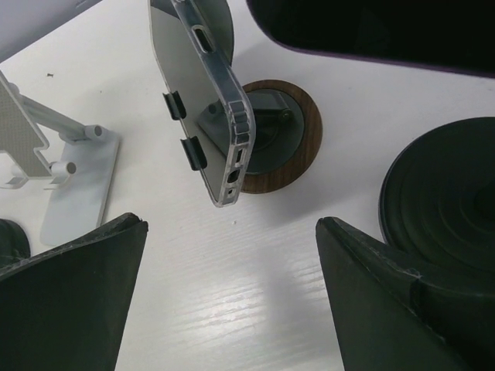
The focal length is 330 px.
**how far the small silver folding stand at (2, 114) from gripper fingers**
The fingertips are 0.193 meters from the small silver folding stand.

**Could you estimate how far the phone at (214, 108) is from the fingertips of the gripper?**
0.052 meters away.

